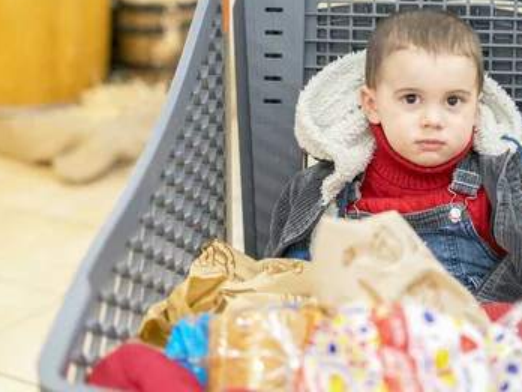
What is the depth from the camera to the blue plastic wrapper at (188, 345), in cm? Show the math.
Edges: (206, 312), (202, 386)
Real size across the view ≈ 8.6 cm
Size in the image = √((206 - 202)² + (386 - 312)²) = 74 px
Focal length ≈ 1250 px
Depth = focal length · real size / size in the image = 1250 · 8.6 / 74 = 145.3 cm
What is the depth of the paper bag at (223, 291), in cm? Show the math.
Edges: (137, 335), (310, 280)
Real size across the view ≈ 24.5 cm
Size in the image = √((310 - 137)² + (335 - 280)²) = 182 px
Depth = focal length · real size / size in the image = 1250 · 24.5 / 182 = 168.3 cm
